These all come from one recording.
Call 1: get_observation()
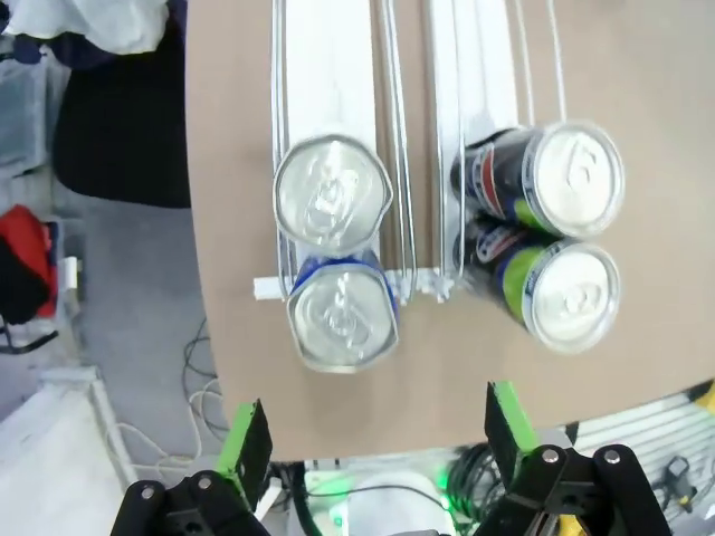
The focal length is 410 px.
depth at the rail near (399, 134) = 296 mm
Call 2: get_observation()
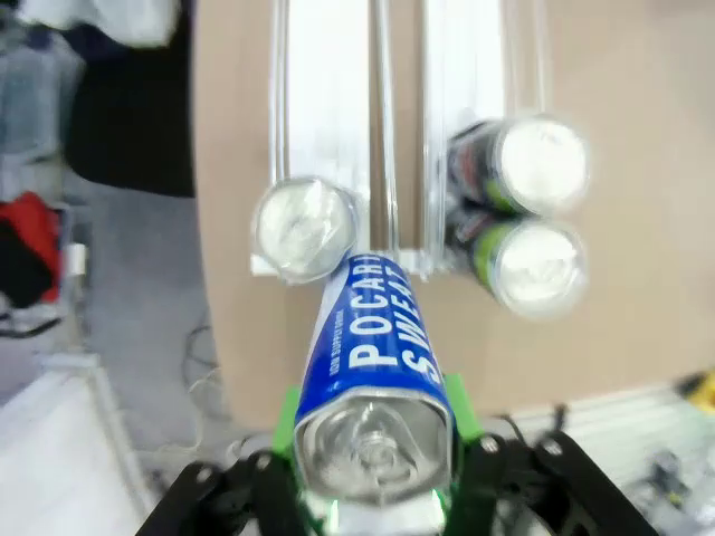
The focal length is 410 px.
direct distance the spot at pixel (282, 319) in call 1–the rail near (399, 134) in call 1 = 174 mm
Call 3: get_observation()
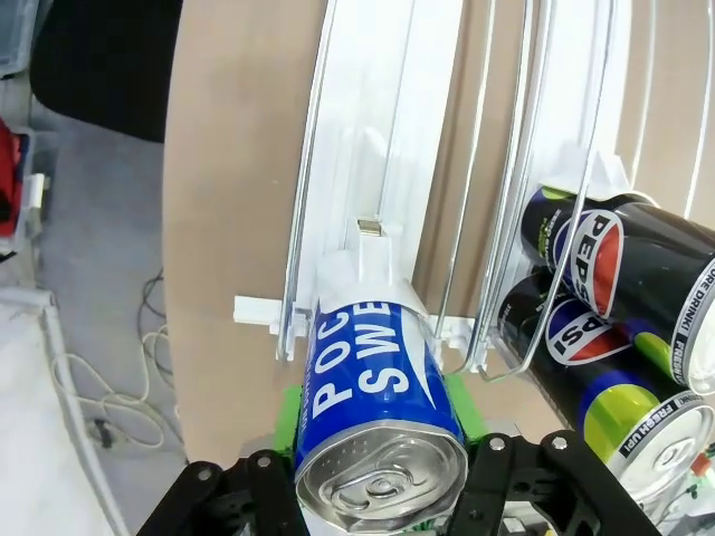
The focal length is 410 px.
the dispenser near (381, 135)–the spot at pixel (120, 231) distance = 1150 mm
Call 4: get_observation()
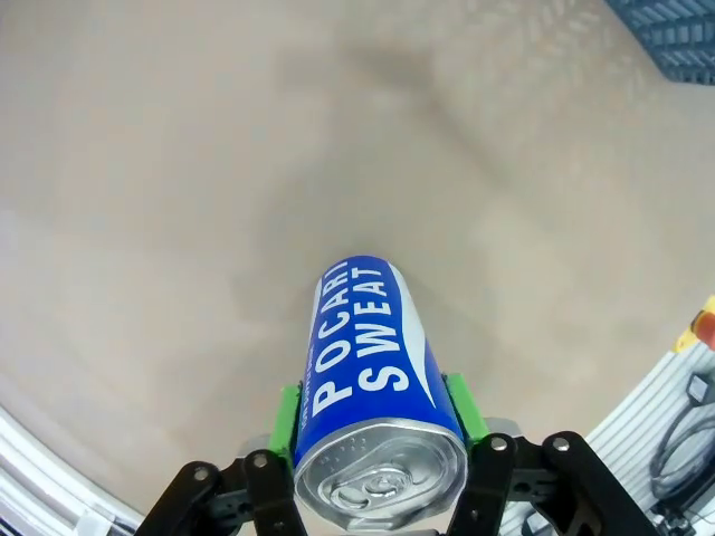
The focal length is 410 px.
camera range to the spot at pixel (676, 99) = 195 mm
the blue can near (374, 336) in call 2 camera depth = 128 mm
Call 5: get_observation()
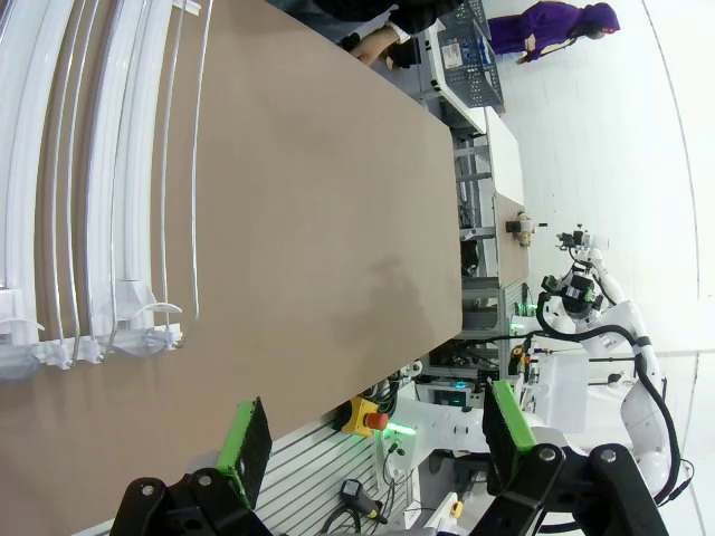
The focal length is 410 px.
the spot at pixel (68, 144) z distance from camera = 266 mm
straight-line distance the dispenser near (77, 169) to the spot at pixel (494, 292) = 2439 mm
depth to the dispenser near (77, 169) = 276 mm
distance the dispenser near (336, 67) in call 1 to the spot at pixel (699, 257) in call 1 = 422 mm
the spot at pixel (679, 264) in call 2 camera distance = 358 mm
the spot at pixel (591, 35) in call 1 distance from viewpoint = 282 mm
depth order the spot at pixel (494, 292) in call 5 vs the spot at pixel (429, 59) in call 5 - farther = the spot at pixel (494, 292) in call 5
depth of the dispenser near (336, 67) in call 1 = 278 mm
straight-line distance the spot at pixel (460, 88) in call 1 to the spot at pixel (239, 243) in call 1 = 212 mm
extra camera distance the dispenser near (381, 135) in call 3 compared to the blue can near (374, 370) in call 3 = 84 mm
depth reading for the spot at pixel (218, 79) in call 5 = 410 mm
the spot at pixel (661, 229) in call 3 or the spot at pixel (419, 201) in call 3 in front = the spot at pixel (661, 229) in call 3
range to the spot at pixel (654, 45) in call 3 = 189 mm
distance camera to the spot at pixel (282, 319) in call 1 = 327 mm
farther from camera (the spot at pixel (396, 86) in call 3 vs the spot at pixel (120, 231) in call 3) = the spot at pixel (120, 231) in call 3
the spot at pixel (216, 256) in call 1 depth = 312 mm
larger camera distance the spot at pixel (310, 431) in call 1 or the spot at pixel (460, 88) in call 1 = the spot at pixel (310, 431) in call 1
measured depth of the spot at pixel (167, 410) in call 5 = 352 mm
